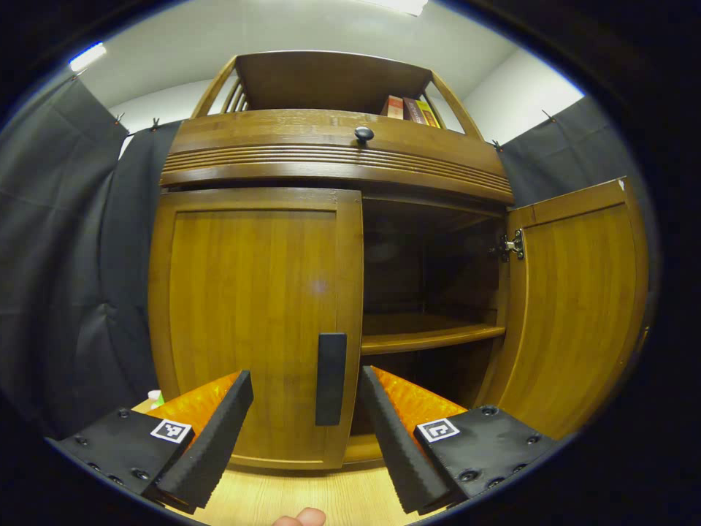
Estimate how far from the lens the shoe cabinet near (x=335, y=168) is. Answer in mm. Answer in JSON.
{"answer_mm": 283}
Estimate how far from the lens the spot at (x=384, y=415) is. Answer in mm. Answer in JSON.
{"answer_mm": 91}
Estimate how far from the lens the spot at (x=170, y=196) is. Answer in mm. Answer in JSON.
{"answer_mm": 246}
